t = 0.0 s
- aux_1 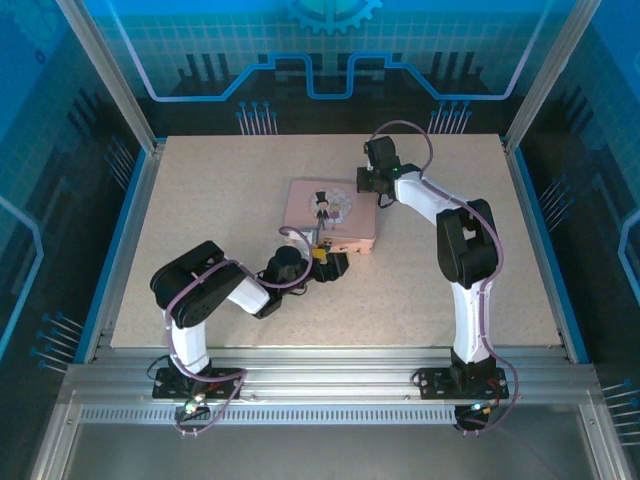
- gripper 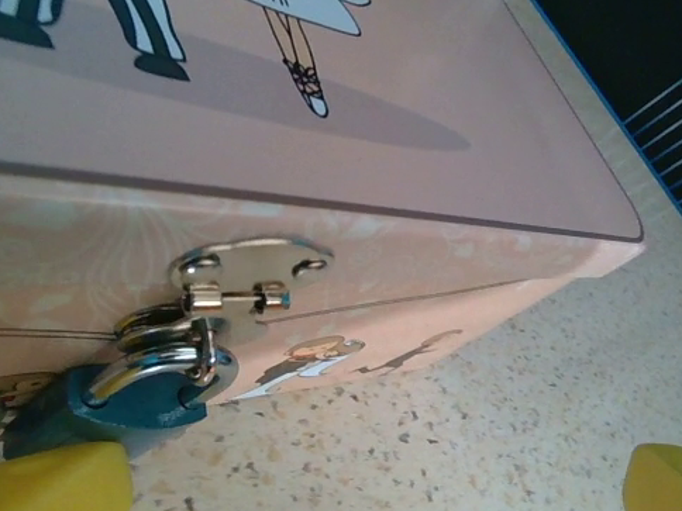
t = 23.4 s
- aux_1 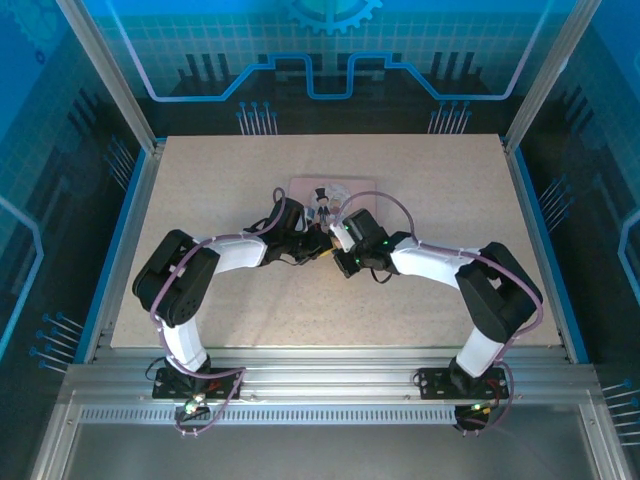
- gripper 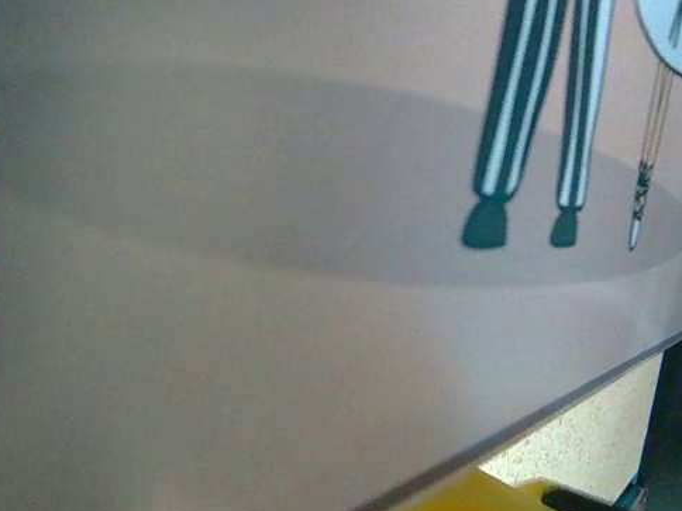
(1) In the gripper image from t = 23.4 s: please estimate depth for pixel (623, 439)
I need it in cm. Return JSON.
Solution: {"answer_cm": 48.4}
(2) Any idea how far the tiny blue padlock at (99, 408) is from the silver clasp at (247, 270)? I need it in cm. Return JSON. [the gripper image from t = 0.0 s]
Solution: {"answer_cm": 3.3}
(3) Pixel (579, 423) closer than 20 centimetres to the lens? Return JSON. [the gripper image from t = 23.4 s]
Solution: {"answer": false}
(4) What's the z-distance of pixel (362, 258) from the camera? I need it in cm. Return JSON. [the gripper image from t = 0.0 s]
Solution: {"answer_cm": 8.4}
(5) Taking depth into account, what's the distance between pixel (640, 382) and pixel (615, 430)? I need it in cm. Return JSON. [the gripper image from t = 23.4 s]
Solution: {"answer_cm": 6.9}
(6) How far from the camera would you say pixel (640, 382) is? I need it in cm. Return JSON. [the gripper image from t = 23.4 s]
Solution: {"answer_cm": 48.9}
